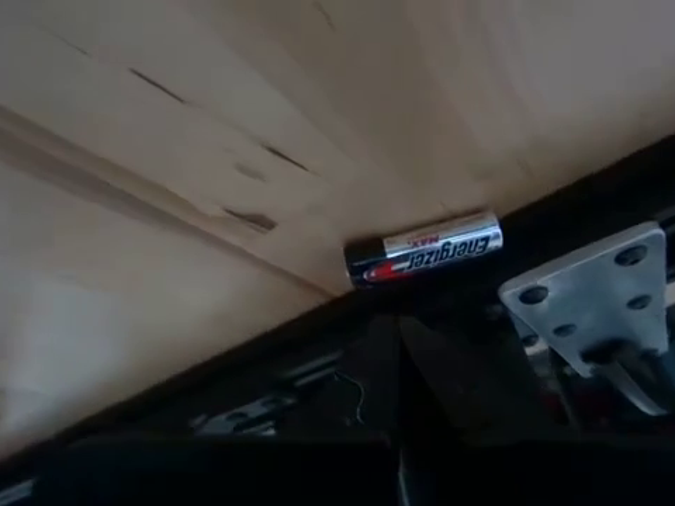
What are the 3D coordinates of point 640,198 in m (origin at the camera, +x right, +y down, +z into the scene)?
(0.088, -0.016, 0.130)

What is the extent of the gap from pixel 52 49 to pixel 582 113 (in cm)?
11.5

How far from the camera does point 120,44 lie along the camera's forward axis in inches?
3.10

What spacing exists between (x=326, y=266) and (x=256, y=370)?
6.6 centimetres

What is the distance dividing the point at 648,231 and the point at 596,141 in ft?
0.10

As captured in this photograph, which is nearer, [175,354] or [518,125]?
[518,125]

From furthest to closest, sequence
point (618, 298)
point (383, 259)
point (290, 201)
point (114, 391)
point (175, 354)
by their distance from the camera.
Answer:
1. point (114, 391)
2. point (175, 354)
3. point (618, 298)
4. point (383, 259)
5. point (290, 201)

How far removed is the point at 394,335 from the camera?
0.09 m

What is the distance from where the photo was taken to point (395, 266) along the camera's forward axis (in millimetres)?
144

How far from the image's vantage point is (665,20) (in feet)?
0.31

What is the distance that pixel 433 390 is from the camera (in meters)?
0.07

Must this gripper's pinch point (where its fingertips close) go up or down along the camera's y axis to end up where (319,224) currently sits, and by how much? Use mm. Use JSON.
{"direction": "up", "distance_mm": 27}

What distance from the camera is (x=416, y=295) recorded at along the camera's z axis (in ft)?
0.51

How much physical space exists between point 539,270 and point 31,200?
137 mm

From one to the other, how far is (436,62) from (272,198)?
0.05 meters

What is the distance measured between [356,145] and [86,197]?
6.4cm

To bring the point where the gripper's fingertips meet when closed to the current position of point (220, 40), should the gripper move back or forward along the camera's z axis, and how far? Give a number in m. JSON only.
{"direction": "back", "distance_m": 0.027}

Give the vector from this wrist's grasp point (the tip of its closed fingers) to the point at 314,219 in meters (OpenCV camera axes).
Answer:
(-0.020, -0.029, 0.020)

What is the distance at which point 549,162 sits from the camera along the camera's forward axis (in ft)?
0.41

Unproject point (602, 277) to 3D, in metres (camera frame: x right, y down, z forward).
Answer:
(0.086, 0.008, 0.145)

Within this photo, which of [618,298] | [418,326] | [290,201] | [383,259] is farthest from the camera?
[618,298]

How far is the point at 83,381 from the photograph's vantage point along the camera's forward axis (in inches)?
7.55

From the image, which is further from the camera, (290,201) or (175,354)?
(175,354)

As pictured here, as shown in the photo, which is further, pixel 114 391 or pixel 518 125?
pixel 114 391

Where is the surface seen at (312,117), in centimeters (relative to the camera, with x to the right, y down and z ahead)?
(-0.5, -2.9, 9.9)

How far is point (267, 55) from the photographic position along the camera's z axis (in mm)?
85

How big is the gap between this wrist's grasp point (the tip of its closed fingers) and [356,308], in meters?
0.06
